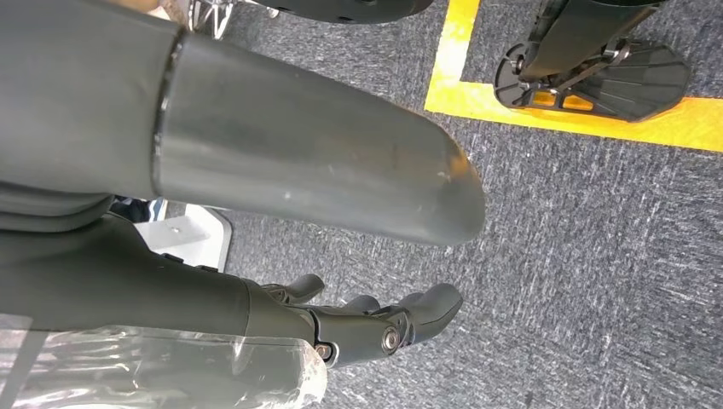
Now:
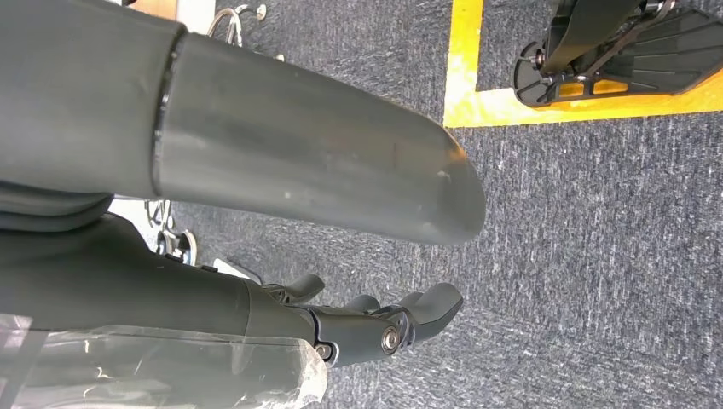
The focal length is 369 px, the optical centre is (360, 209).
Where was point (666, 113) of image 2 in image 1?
[620, 138]
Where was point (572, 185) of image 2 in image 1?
[528, 187]
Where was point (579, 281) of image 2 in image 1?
[516, 274]
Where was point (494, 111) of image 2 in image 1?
[473, 104]
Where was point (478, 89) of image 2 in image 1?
[463, 78]
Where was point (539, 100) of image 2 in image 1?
[514, 102]
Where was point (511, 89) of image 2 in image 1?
[491, 86]
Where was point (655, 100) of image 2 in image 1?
[613, 123]
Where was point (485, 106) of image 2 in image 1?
[466, 97]
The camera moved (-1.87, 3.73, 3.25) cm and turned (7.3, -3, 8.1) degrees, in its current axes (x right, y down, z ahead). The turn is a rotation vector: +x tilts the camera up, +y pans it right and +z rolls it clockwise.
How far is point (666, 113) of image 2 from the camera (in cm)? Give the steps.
Same point in image 1: (620, 138)
Lens distortion: small
With the camera's turn undone = (620, 138) rotated by (-7.3, 3, -8.1) degrees = (634, 146)
Disparity in y = 146 - 113 = 33 px
Pixels from centre = 146 - 209 = -63 px
Depth = (focal length · move down - pixels from centre · move ahead) / disparity = (369 · 3.73 - (-63) · 3.25) / 33 = (1376.37 - (-204.75)) / 33 = 1581.12 / 33 = 47.9 cm
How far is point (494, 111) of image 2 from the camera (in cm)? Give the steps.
Same point in image 1: (473, 104)
Lens distortion: small
With the camera's turn undone = (473, 104) rotated by (-7.3, 3, -8.1) degrees = (478, 136)
Disparity in y = 136 - 111 = 25 px
Pixels from centre = 136 - 209 = -73 px
Depth = (focal length · move down - pixels from centre · move ahead) / disparity = (369 · 3.73 - (-73) · 3.25) / 25 = (1376.37 - (-237.25)) / 25 = 1613.62 / 25 = 64.5 cm
